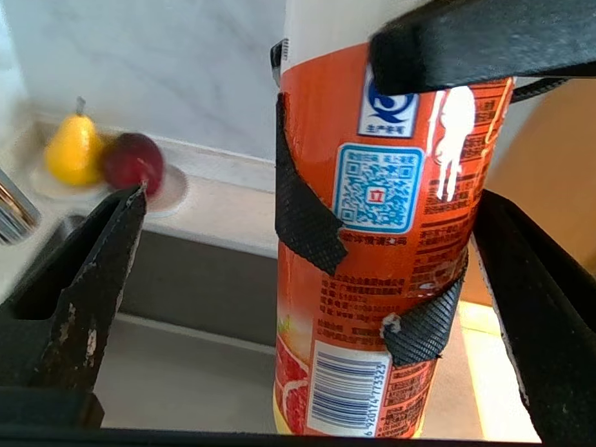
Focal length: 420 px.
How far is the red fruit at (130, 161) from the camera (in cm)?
50.1
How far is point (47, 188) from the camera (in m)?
0.514
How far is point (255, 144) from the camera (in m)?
0.522
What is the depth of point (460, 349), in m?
0.460
